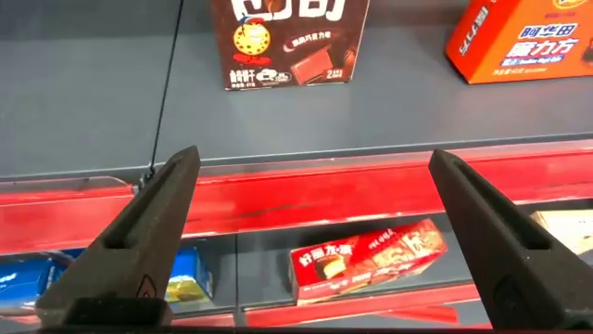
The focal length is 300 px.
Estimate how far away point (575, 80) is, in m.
0.23
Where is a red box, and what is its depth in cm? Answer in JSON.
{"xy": [336, 267], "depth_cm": 45.2}
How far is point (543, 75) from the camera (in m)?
0.22
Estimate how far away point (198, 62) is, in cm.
23.1
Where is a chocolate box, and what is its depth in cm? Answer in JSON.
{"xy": [289, 40], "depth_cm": 18.6}
